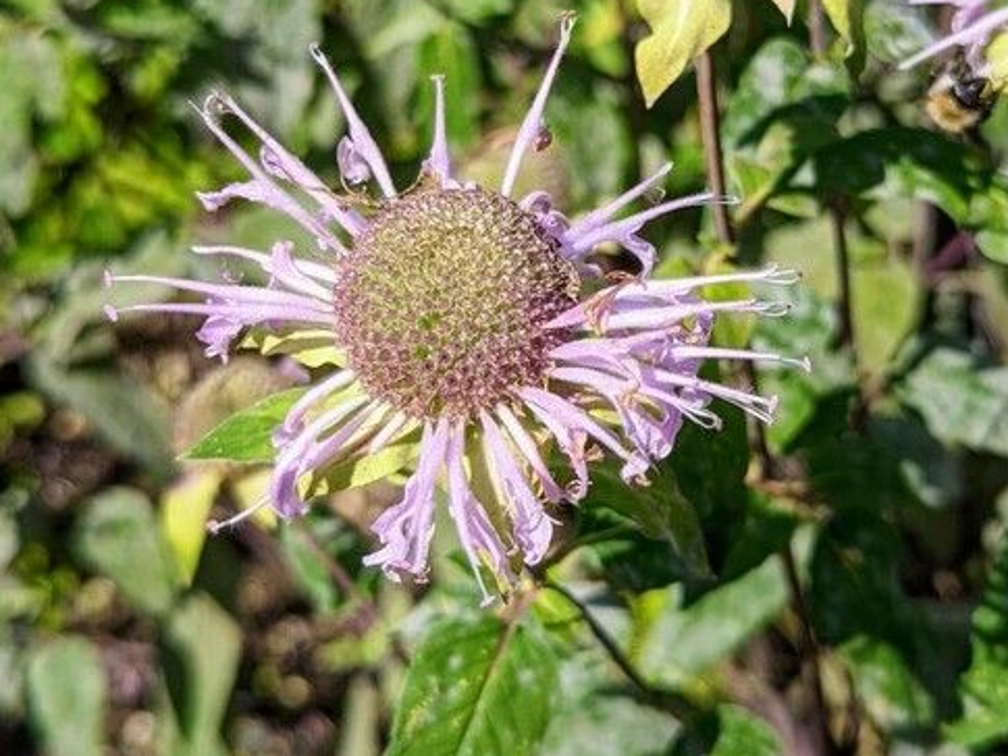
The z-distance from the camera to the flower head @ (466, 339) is 194 millimeters.
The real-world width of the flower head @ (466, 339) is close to 55 millimeters.
